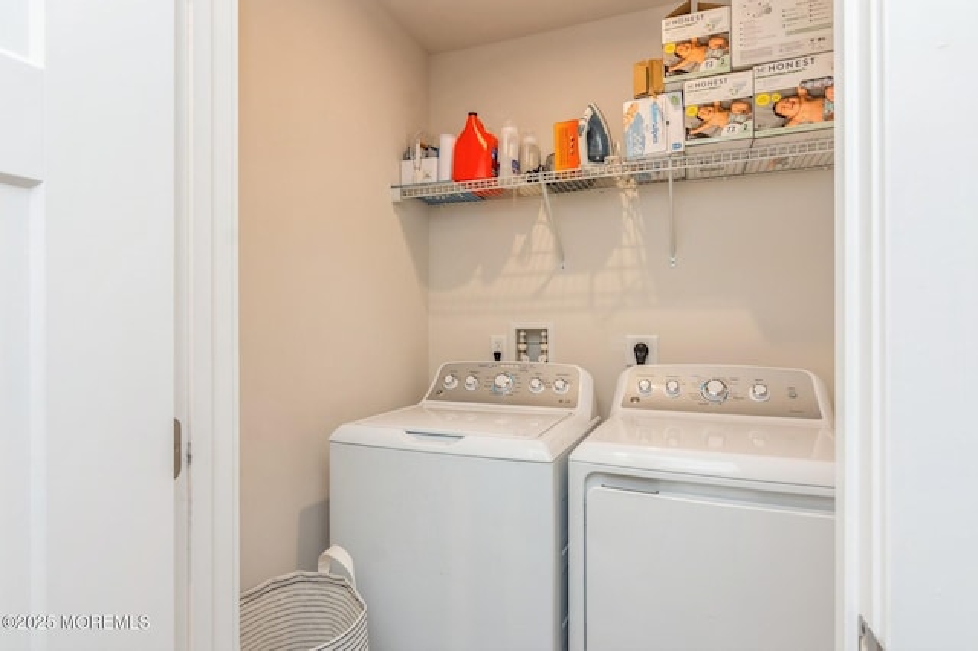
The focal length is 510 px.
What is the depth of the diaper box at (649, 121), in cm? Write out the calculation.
Opposite edges: (652, 96), (652, 157)
Real size: about 19.3 cm
Size in pixels = 157 - 96 = 61 px
Depth = focal length * real size / size in pixels = 510 * 19.3 / 61 = 161.4 cm
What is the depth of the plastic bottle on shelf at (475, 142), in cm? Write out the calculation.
Opposite edges: (474, 111), (472, 181)
Real size: about 26.4 cm
Size in pixels = sqrt((474 - 472)^2 + (181 - 111)^2) = 70 px
Depth = focal length * real size / size in pixels = 510 * 26.4 / 70 = 192.3 cm
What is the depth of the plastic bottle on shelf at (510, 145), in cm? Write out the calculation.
Opposite edges: (509, 120), (508, 177)
Real size: about 21.9 cm
Size in pixels = sqrt((509 - 508)^2 + (177 - 120)^2) = 57 px
Depth = focal length * real size / size in pixels = 510 * 21.9 / 57 = 195.9 cm
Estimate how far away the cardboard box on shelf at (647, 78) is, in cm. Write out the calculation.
Opposite edges: (647, 58), (647, 96)
Real size: about 12.2 cm
Size in pixels = 96 - 58 = 38 px
Depth = focal length * real size / size in pixels = 510 * 12.2 / 38 = 163.7 cm
